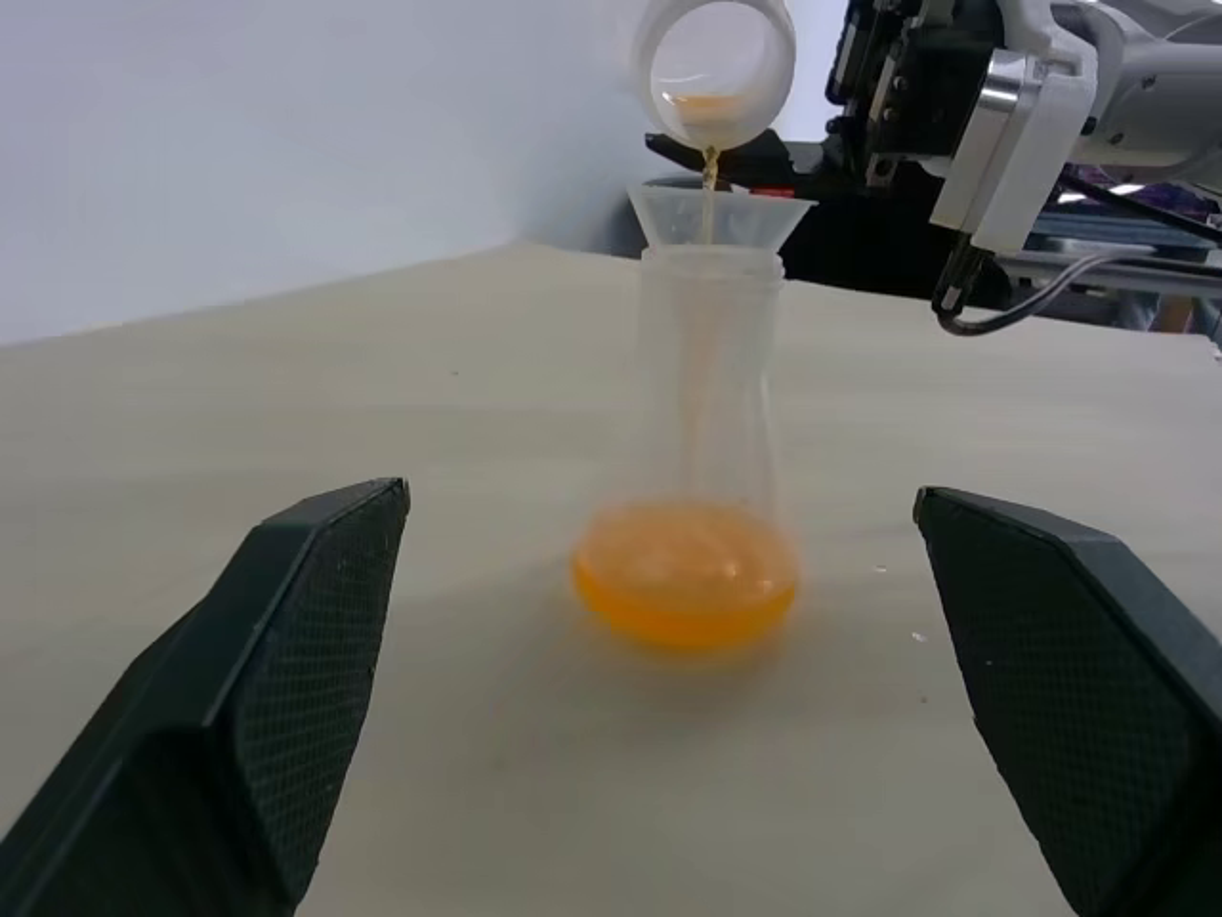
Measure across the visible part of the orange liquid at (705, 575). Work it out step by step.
Real span ≈ 8.3 cm
Opposite edges: (573, 575), (797, 575)
Span in the image = 797 - 573 = 224 px
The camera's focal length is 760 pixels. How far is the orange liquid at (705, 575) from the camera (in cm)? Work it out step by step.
Distance = focal length · real span / span in the image = 760 · 8.3 / 224 = 28.2 cm
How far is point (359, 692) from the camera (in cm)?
8.3
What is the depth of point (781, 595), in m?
0.270
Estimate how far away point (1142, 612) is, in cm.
6.5
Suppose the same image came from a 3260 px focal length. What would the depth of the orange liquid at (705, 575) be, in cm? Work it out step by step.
Distance = focal length · real span / span in the image = 3260 · 8.3 / 224 = 120.8 cm
